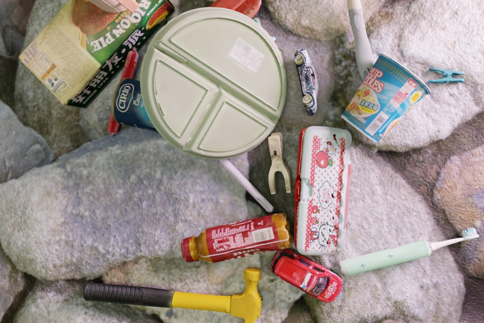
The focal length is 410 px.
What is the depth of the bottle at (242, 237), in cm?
66.3
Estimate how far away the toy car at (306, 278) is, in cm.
66.2
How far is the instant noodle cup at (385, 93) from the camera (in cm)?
62.5
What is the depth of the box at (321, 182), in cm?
64.4
